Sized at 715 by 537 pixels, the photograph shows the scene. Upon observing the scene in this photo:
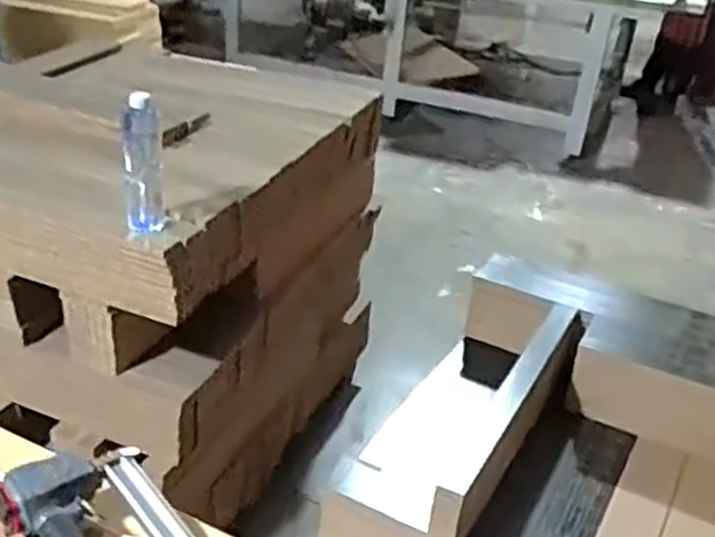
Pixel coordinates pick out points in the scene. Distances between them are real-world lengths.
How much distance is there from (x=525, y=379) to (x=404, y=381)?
78.5cm

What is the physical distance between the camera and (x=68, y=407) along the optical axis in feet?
5.331

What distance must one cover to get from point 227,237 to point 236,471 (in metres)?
0.550

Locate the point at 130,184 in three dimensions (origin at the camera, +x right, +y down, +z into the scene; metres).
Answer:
(-0.377, -0.139, 1.382)

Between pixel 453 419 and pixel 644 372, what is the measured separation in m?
0.438

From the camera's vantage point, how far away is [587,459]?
1.941m

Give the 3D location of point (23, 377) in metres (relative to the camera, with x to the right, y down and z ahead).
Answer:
(-0.685, 0.222, 1.662)

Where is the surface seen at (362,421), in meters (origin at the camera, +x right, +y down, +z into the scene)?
(0.012, 0.440, 2.407)

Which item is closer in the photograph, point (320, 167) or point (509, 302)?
point (320, 167)

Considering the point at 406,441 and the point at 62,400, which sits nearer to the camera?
the point at 62,400

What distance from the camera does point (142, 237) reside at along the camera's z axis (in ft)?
4.571

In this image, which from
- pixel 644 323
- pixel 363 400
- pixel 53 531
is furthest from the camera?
pixel 363 400

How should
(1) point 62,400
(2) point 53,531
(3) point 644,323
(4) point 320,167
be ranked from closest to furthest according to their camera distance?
(2) point 53,531 → (1) point 62,400 → (4) point 320,167 → (3) point 644,323

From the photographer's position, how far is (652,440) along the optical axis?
1947 millimetres

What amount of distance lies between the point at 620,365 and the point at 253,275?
0.885 metres

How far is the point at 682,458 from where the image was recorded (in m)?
1.913

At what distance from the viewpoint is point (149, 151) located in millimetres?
1379

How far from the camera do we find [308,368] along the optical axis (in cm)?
203.0

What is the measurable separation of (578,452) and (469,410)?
258 mm

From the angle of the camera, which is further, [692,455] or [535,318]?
[535,318]

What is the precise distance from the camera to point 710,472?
1886 millimetres

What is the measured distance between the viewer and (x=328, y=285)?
210.0cm

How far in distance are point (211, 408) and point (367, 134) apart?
2.867 feet
